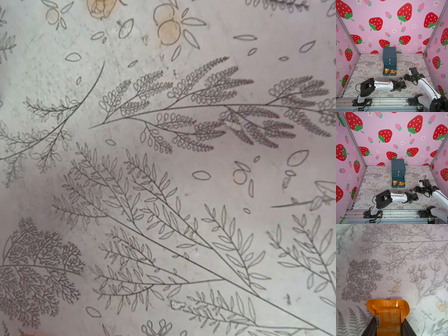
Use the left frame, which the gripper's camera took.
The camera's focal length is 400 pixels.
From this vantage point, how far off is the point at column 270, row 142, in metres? 0.174 metres
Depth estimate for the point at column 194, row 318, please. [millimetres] 188 millimetres
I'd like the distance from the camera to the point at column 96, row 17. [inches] 7.7 inches
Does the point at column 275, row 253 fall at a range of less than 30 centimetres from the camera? yes
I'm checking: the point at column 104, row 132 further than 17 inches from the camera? no
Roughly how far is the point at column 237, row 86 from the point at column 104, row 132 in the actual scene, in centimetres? 6.6 centimetres
